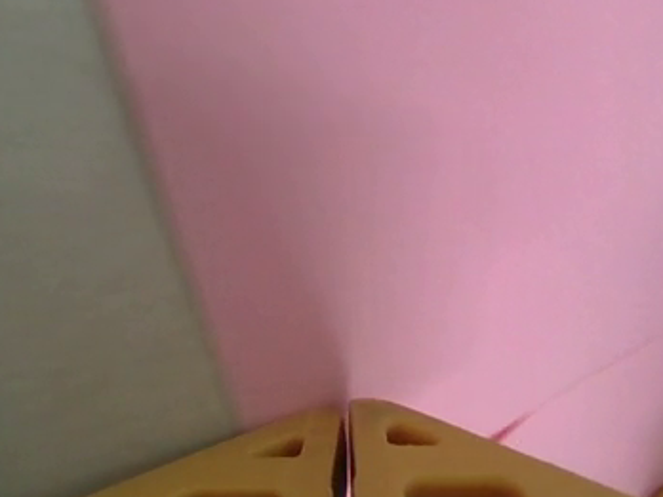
<question>If I'm looking through this camera, how far away is the sheet at (454, 54) in millimetres? Number only.</question>
<answer>85</answer>
<question>What depth would a depth sensor at the camera report for the surface at (229, 362) in millimetres? Number only.</question>
<answer>81</answer>
<question>Tell me the distance from the viewpoint to the surface at (583, 301). Answer in millimetres. Number only.</question>
<answer>123</answer>
<question>At what distance from the camera does the surface at (176, 141) appear in millimetres? Number only.</question>
<answer>67</answer>
<question>is the surface at (263, 452) more distant from the lens than the surface at (0, 88)
Reply YES or NO.</question>
<answer>YES</answer>
<question>Does the gap between the lens and the surface at (555, 379) exceed 60 millimetres? Reply YES or NO.</question>
<answer>YES</answer>
